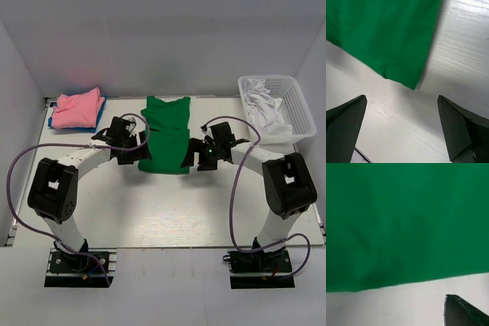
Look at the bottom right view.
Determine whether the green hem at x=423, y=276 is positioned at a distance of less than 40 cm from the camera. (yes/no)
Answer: Yes.
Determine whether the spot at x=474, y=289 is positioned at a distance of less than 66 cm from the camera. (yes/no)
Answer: Yes.
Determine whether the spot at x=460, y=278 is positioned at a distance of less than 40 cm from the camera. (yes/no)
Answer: Yes.
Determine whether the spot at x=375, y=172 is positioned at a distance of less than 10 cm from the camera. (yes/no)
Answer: No.
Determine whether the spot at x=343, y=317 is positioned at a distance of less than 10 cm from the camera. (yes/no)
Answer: No.
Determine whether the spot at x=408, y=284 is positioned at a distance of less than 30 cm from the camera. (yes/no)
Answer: Yes.
